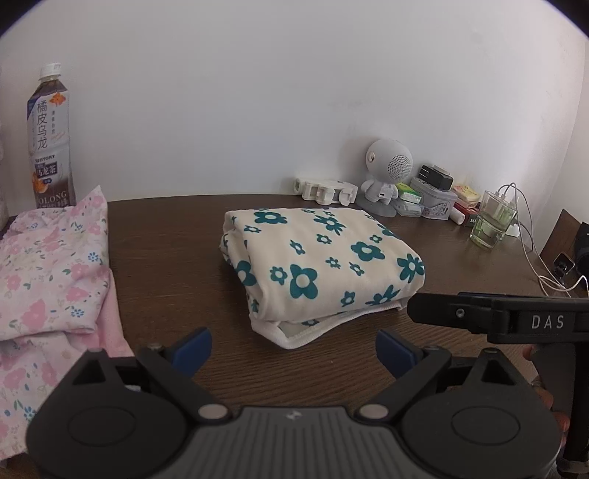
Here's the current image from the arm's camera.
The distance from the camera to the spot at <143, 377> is 80 mm.
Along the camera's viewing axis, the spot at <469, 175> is 603 mm out.
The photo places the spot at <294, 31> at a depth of 287 mm.
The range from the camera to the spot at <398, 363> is 110 mm.
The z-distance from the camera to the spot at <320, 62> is 331 mm.
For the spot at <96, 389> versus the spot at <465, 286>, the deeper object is the spot at <465, 286>.
